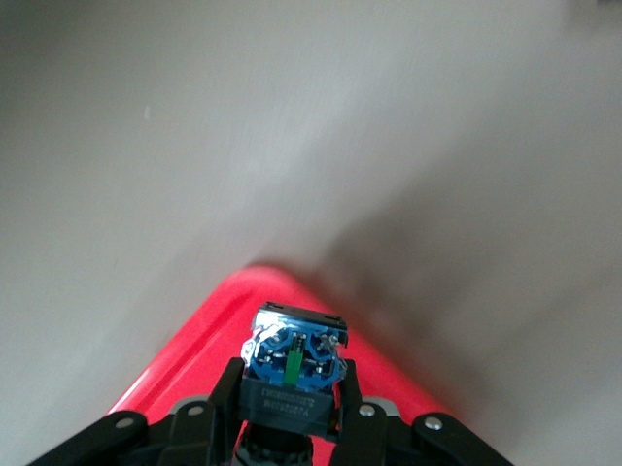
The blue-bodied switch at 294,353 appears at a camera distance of 0.127 m.
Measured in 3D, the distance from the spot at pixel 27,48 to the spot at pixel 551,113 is 0.366 m.
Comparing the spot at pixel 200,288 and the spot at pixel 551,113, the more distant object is the spot at pixel 200,288.
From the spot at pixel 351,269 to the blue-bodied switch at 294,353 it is 0.160 m.
